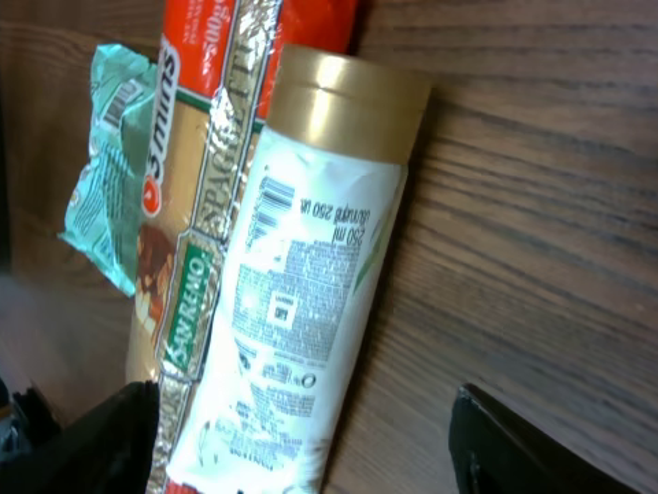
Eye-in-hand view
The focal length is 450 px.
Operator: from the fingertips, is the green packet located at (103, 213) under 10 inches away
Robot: yes
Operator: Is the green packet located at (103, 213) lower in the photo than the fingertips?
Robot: no
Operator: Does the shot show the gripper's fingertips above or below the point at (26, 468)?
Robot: above
